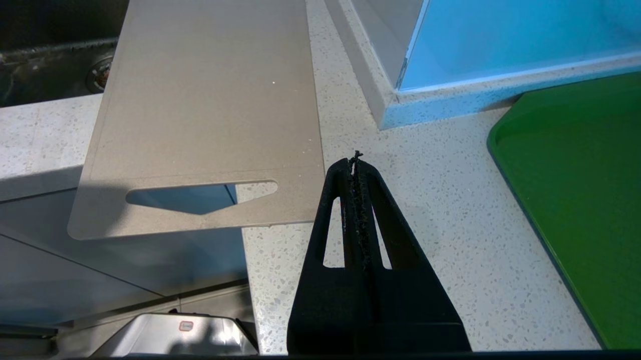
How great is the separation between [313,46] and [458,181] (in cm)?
24.9

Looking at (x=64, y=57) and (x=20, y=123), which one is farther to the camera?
(x=64, y=57)

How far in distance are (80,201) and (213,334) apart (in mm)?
561

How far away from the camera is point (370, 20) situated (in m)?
0.357

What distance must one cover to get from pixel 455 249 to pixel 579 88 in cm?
25.4

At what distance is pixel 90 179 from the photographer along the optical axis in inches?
12.38

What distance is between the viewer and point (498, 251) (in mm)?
303

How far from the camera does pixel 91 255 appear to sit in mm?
561

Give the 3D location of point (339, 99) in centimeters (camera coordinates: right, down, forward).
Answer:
(2.2, -9.6, 38.0)

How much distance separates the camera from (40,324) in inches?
34.10

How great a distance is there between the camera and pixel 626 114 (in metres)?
0.390

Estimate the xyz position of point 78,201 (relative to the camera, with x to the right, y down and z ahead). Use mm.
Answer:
(-229, 20, 303)

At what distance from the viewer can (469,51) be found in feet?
1.016

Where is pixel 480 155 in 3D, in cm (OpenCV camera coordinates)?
(17.5, -2.8, 35.2)

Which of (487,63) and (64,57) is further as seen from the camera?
(64,57)

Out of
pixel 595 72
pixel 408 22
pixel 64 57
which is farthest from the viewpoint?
pixel 64 57

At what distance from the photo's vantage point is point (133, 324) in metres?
0.759

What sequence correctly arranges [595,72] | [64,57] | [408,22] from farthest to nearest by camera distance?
1. [64,57]
2. [595,72]
3. [408,22]

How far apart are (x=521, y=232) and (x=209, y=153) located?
0.322m

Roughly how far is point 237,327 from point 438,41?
73.6 centimetres

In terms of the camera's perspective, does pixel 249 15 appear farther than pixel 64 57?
No

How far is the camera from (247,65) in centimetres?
39.7

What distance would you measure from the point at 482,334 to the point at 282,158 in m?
0.243
